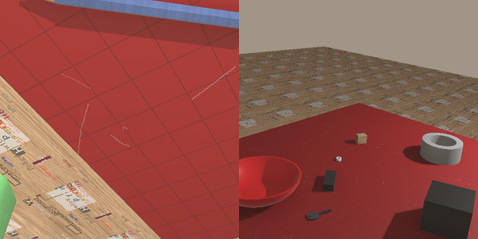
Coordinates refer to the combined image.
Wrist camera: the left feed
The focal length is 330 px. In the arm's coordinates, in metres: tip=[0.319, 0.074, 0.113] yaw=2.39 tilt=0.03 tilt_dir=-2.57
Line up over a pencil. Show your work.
Pencil: at (155, 9)
Going straight down, the gripper lands at: (163, 68)
Offset right in the image ≈ -0.005 m
Offset up in the image ≈ 0.033 m
Image right, in the arm's axes = (cos(yaw), sin(yaw)) = (cos(2.39), sin(2.39)) = (-0.731, 0.683)
Image up, in the arm's axes = (-sin(yaw), cos(yaw)) = (-0.683, -0.731)
Move = offset right × image right + offset up × image up = -0.005 × (-0.731, 0.683) + 0.033 × (-0.683, -0.731) = (-0.019, -0.028) m
Goal = tip + move = (0.319, 0.074) + (-0.019, -0.028) = (0.300, 0.046) m
Distance to move = √((-0.019)² + (-0.028)²) = 0.034 m
Lined up already (within 0.02 m)? 0.034 ≥ 0.02, so no
